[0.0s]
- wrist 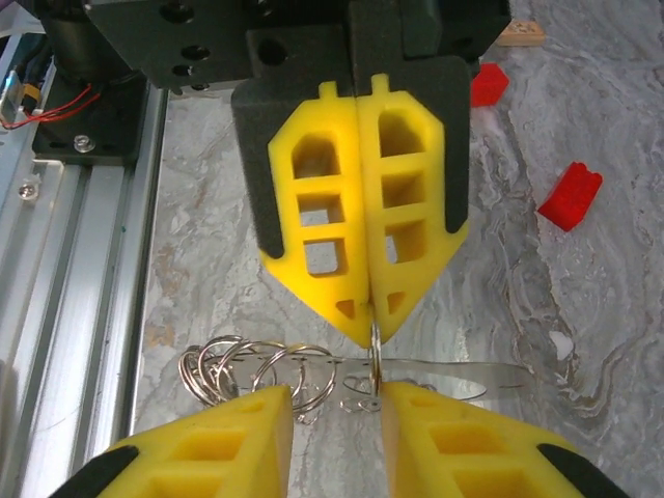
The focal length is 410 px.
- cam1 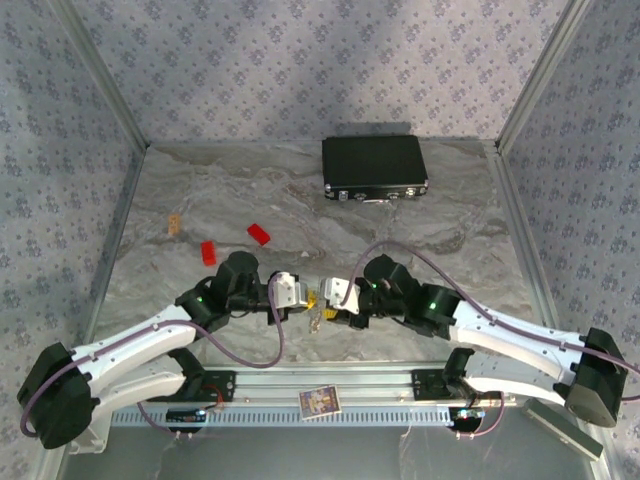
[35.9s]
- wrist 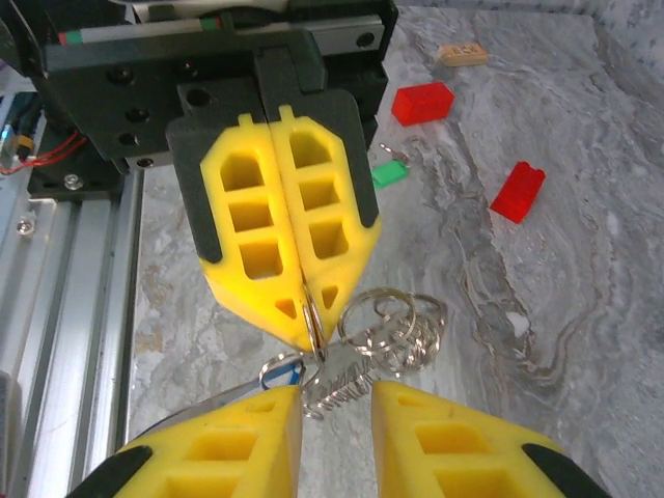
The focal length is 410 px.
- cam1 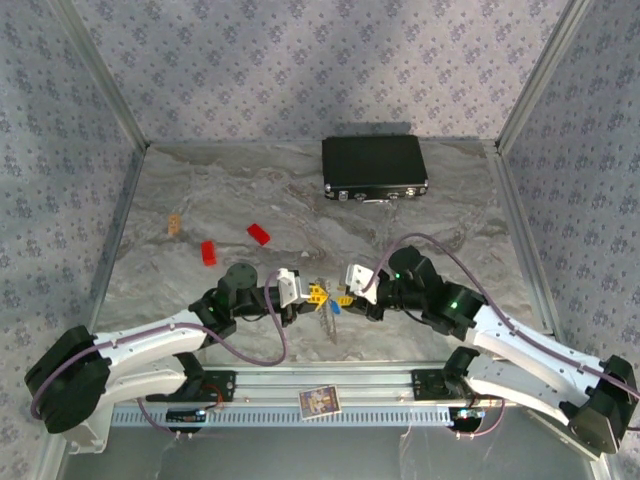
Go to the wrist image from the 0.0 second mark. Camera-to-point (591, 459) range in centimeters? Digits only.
26.0

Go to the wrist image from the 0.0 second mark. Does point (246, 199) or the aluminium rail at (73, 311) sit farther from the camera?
point (246, 199)

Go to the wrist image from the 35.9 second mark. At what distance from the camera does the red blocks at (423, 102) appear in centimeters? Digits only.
43.2

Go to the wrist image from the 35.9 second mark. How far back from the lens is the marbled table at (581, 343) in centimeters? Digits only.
32.4

